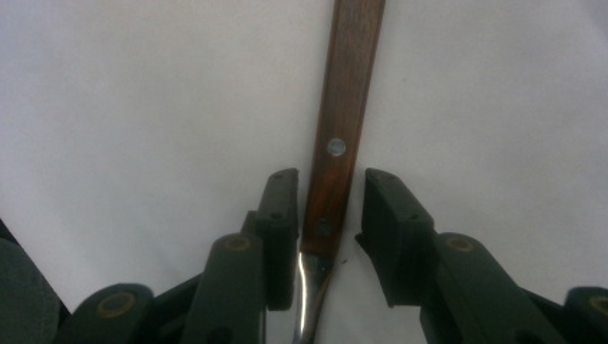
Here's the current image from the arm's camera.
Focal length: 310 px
The handle seen at (347, 86) is at a depth of 10 centimetres.
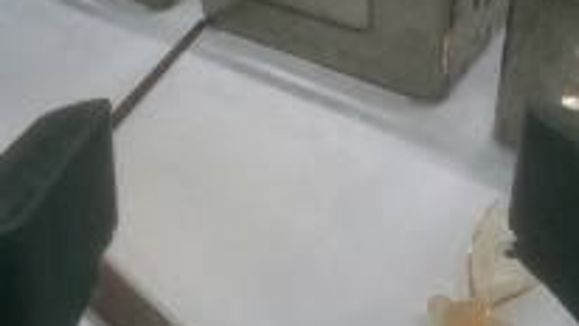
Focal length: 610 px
Pixel (167, 77) is at a depth of 33 centimetres.
